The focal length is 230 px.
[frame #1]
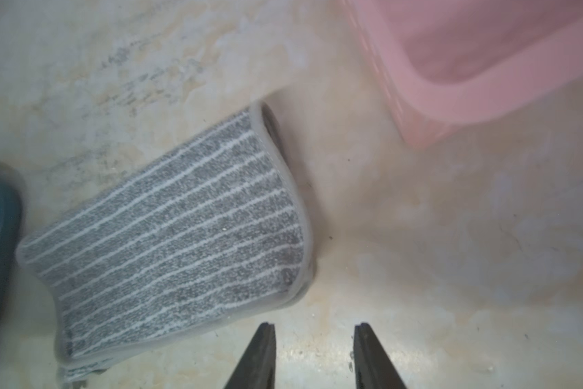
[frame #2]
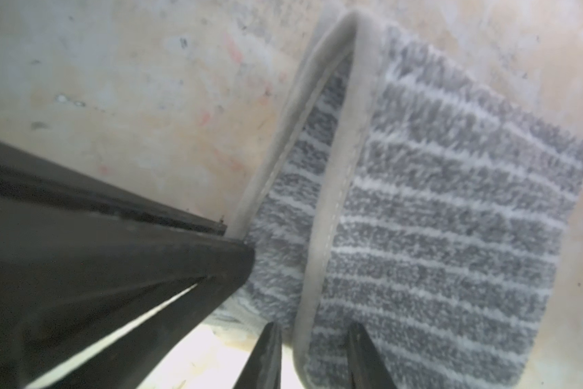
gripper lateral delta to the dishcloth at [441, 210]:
Right by 42 millimetres
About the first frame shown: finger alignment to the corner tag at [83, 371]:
Left by 201 millimetres; down by 124 millimetres
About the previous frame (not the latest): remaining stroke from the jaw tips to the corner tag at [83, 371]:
44 millimetres
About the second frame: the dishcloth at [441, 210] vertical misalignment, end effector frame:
Up by 45 millimetres
